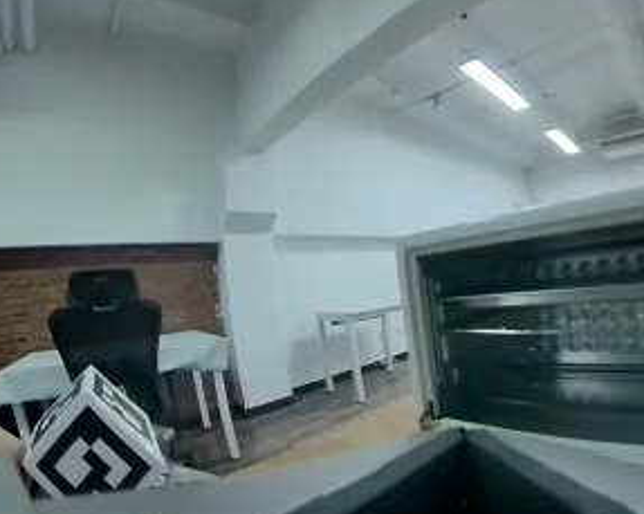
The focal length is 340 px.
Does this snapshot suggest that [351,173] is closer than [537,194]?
Yes

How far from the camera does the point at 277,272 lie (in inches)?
131.64

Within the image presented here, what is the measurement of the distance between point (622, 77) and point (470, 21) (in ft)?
8.498

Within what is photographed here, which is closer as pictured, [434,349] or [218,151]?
[434,349]

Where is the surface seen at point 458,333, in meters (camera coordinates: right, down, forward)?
(0.160, 0.095, 0.382)

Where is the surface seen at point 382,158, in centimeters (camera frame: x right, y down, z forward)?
(67.4, -119.3, 400.9)

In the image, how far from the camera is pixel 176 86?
2.919 metres

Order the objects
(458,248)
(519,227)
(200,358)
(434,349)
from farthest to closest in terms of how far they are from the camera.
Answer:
(200,358)
(434,349)
(458,248)
(519,227)

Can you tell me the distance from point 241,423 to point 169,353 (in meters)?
1.135

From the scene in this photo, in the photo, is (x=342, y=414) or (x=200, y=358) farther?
(x=342, y=414)

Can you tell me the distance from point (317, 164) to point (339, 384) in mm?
2252

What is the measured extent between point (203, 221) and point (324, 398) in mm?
1872

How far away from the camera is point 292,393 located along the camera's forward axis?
3.185 metres

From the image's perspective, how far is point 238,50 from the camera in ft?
10.046

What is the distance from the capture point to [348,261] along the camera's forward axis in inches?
146.79

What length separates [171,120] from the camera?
2901 mm

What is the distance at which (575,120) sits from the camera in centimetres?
444.3

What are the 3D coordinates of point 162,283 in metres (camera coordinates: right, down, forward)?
(-1.300, 0.207, 2.905)

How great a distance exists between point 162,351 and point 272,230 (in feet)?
4.939

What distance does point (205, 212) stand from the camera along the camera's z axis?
3.026 metres

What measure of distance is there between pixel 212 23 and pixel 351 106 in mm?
1709

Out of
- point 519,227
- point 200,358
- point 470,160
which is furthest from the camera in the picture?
point 470,160

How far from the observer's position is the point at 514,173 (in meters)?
5.473
